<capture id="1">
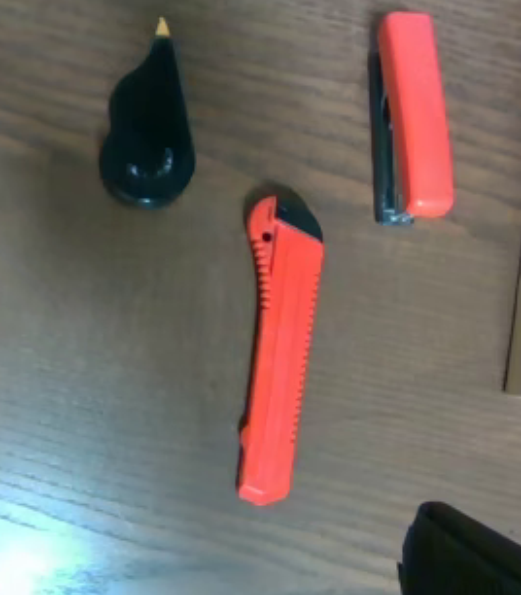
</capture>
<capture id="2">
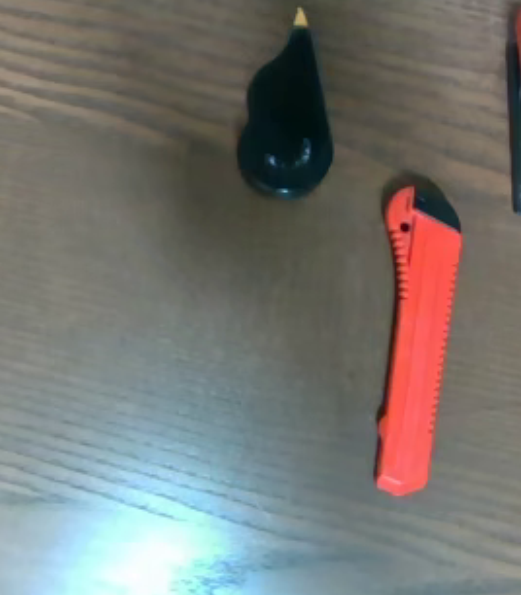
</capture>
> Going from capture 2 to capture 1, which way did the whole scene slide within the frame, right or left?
Left.
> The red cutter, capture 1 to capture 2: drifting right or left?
Right.
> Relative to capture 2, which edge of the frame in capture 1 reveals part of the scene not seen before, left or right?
Right.
